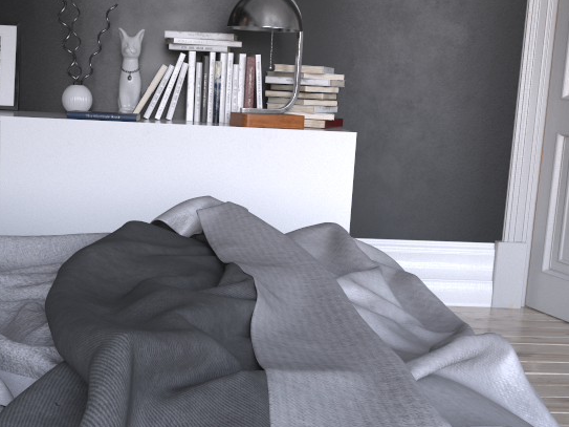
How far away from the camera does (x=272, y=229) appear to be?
2.10m

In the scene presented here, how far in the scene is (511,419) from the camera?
1.32 metres

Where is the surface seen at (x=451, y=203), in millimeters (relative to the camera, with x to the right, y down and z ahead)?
(833, -51, 4732)

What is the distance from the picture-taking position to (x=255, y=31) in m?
4.46

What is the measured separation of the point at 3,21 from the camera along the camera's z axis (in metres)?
4.26

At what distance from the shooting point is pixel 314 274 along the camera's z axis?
5.91ft

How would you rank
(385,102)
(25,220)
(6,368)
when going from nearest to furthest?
1. (6,368)
2. (25,220)
3. (385,102)

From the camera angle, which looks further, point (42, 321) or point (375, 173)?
point (375, 173)

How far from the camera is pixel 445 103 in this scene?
15.3 ft

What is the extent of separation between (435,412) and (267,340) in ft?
1.19

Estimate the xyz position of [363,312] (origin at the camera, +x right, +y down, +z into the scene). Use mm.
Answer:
(145, 183, 1732)

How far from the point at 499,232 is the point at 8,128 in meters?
2.49

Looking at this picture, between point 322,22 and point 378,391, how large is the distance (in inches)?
139

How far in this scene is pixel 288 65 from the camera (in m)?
4.12

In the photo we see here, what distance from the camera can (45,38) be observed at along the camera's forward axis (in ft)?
14.2

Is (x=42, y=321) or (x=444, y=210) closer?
(x=42, y=321)

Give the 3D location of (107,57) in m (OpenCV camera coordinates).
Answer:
(-0.84, -0.74, 4.38)

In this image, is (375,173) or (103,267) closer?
(103,267)

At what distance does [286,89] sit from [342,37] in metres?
0.48

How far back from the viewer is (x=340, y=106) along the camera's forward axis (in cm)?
458

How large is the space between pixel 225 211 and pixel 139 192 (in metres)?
1.68

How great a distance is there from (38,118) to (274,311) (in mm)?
2469

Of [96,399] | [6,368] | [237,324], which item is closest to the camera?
[96,399]
